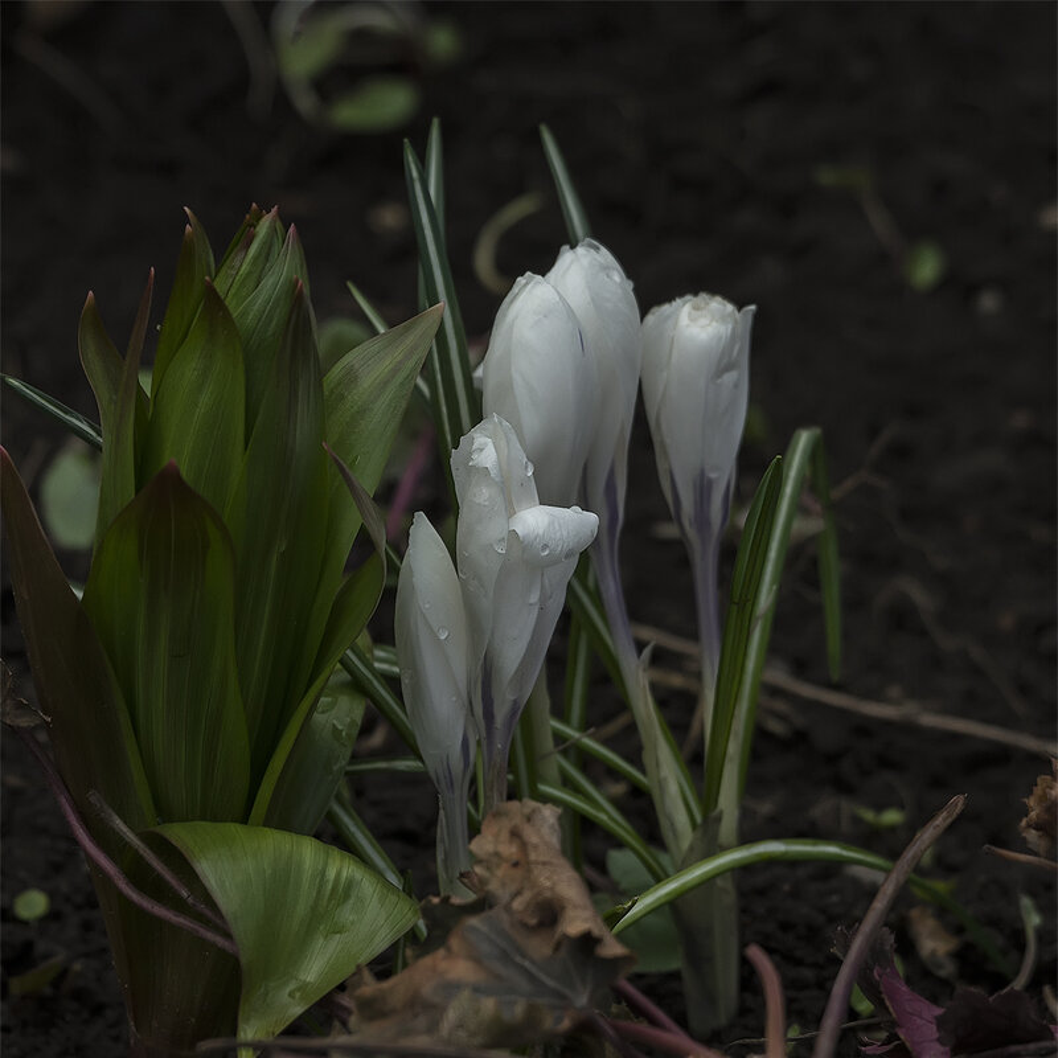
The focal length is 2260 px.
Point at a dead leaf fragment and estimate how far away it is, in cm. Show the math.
Pixel: (503, 950)
Edges: (418, 1042), (574, 870)
Size in pixels = sqrt((574 - 418)^2 + (1042 - 870)^2) = 232 px
Real size: about 3.9 cm
Distance = focal length * real size / size in pixels = 2260 * 3.9 / 232 = 38.0 cm
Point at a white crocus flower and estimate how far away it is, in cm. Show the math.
Pixel: (616, 406)
Edges: (593, 240), (632, 684)
Size in pixels = sqrt((632 - 593)^2 + (684 - 240)^2) = 446 px
Real size: about 8.9 cm
Distance = focal length * real size / size in pixels = 2260 * 8.9 / 446 = 45.1 cm
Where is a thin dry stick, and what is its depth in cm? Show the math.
Pixel: (110, 865)
Edges: (17, 728), (234, 955)
Size in pixels = sqrt((234 - 17)^2 + (955 - 728)^2) = 314 px
Real size: about 5.8 cm
Distance = focal length * real size / size in pixels = 2260 * 5.8 / 314 = 41.7 cm
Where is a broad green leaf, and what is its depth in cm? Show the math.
Pixel: (282, 534)
Edges: (254, 784), (298, 284)
Size in pixels = sqrt((298 - 254)^2 + (784 - 284)^2) = 502 px
Real size: about 9.4 cm
Distance = focal length * real size / size in pixels = 2260 * 9.4 / 502 = 42.3 cm
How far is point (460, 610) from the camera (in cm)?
42.0
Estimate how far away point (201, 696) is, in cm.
42.0
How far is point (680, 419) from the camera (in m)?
0.468
